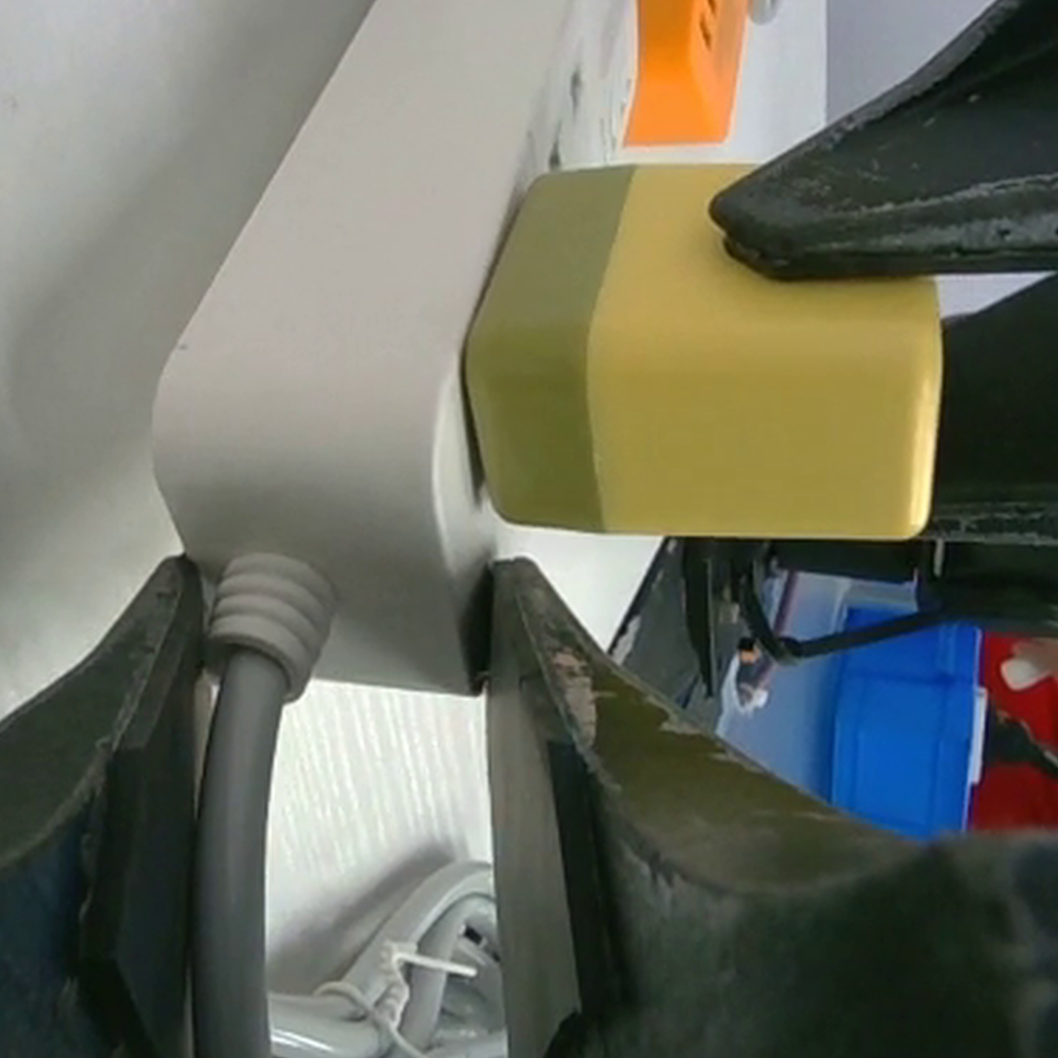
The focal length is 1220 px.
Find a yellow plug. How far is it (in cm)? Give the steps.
Location: (706, 396)
Edges: (466, 343), (940, 358)
Size in pixels = √((940 − 466)² + (358 − 343)²) = 474 px
Actual size ≈ 4.4 cm
Distance = focal length × actual size / size in pixels = 1220 × 4.4 / 474 = 11.3 cm
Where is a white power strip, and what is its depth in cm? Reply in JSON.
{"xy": [314, 466], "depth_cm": 12.1}
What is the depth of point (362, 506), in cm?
12.2
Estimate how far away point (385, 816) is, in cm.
24.0
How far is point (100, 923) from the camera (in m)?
0.075
